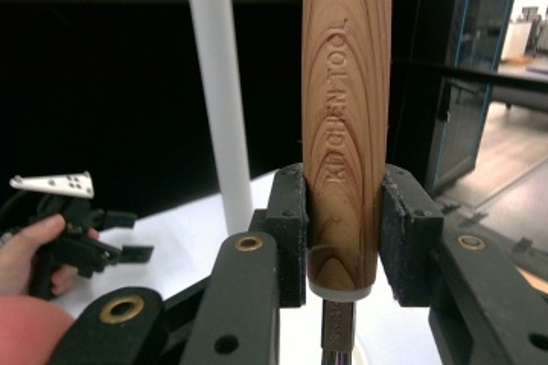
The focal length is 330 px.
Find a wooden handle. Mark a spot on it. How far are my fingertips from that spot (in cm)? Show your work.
Where the fingertips would meet: pixel (346, 201), depth ≈ 11.2 cm
Wooden handle: pixel (346, 137), depth ≈ 8.5 cm
Ahead = object depth - fingertip depth = 8.5 - 11.2 = -2.7 cm
Right of the fingertips ≈ -0.2 cm
Down from the fingertips ≈ -1.8 cm
Total distance = √(ahead² + right² + down²) = √((-2.7)² + (-0.2)² + (-1.8)²) = 3.3 cm
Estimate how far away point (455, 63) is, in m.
1.46
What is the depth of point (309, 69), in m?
0.09
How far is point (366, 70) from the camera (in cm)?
8.3
